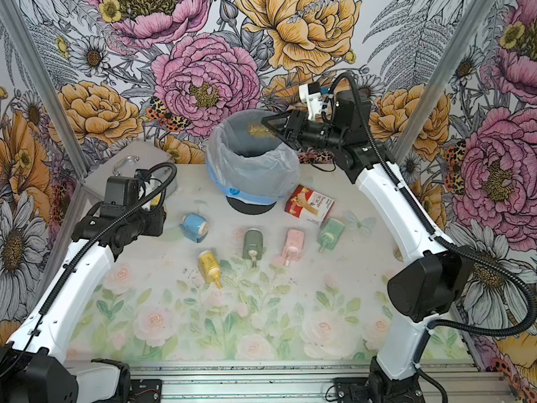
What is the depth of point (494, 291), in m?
0.81
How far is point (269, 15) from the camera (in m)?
0.87
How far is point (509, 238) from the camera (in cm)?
76.5
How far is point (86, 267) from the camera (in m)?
0.49
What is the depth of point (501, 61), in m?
0.79
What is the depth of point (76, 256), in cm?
49.5
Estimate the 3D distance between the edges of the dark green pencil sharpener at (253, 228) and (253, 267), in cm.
11.6
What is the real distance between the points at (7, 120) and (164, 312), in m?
0.66
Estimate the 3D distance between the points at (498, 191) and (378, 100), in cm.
44.1
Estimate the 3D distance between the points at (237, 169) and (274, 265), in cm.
31.3
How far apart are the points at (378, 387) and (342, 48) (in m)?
0.86
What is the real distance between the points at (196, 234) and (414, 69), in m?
0.83
